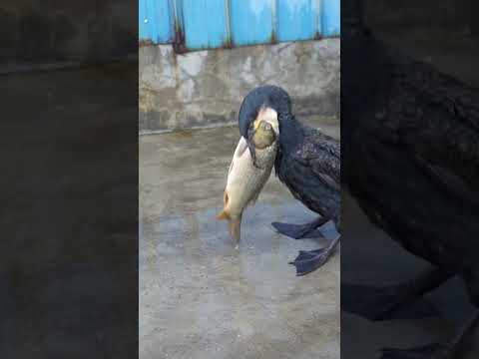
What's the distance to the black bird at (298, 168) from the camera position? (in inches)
124.3
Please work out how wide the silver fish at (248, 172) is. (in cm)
11.0
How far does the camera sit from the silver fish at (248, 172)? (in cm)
318.5
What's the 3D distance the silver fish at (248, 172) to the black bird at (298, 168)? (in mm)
138
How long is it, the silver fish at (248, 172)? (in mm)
354
